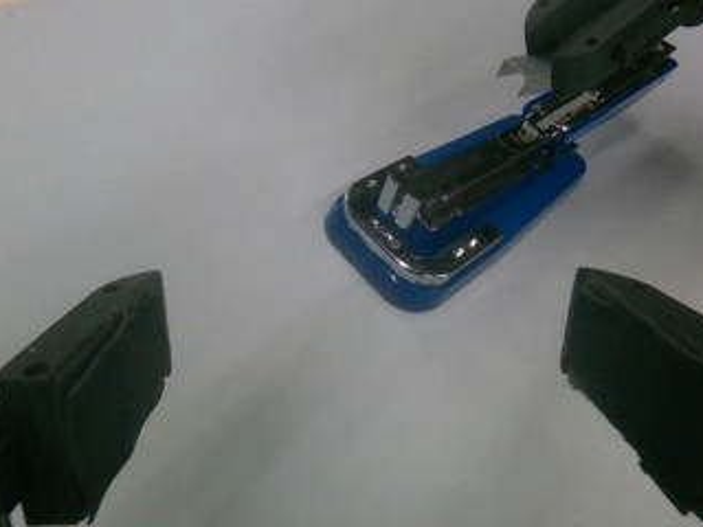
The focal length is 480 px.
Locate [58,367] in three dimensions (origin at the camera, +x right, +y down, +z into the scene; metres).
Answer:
(-0.039, 0.014, 0.060)

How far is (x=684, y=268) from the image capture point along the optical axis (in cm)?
22.7

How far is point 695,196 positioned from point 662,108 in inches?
3.06

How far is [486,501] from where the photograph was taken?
148 mm

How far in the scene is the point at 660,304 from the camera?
0.08m

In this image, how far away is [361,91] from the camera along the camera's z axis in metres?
0.26

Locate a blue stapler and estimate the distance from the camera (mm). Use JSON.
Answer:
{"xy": [451, 216], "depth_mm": 178}

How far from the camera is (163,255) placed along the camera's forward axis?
0.17 meters

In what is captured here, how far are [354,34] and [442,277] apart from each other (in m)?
0.18

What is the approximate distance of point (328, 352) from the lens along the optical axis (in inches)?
6.47

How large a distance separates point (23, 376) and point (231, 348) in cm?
10.0

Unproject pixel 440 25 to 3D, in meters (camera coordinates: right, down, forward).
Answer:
(0.057, -0.155, 0.314)

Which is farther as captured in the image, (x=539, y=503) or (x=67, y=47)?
(x=67, y=47)

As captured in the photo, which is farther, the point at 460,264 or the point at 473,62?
the point at 473,62

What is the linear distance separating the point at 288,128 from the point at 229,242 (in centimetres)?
7.4

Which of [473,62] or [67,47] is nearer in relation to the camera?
[67,47]

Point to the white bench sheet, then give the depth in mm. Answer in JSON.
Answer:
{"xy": [73, 141], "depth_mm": 193}

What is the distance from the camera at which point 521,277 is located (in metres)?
0.20

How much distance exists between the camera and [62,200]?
175 millimetres
